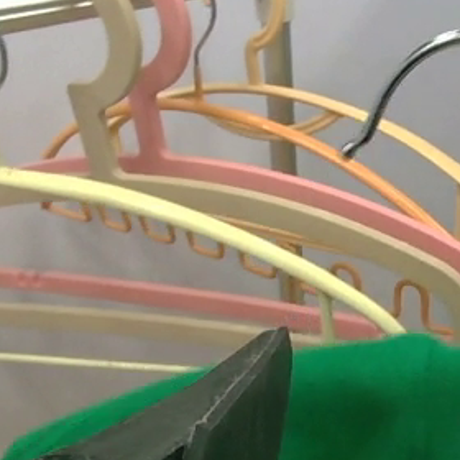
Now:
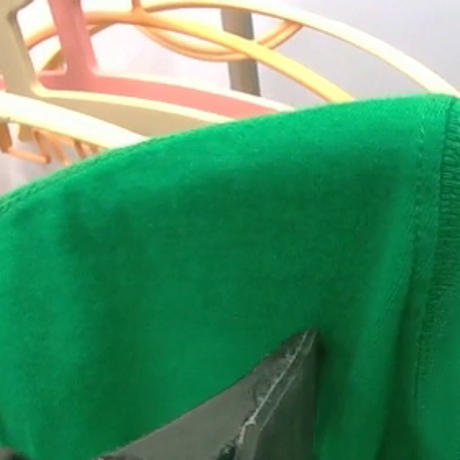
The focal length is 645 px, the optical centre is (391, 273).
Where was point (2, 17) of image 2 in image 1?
[94, 114]
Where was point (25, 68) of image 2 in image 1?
[109, 156]
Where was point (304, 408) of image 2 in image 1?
on the gripper
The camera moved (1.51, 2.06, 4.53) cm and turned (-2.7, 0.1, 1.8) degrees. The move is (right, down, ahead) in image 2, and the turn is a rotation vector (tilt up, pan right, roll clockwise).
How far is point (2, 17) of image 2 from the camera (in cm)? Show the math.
Same point in image 1: (94, 114)
Lens distortion: too large to triangulate
Depth by eye ≈ 28.4 cm
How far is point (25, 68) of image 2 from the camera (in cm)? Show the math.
Same point in image 1: (109, 156)
Lens distortion: too large to triangulate
Depth by eye ≈ 29.8 cm
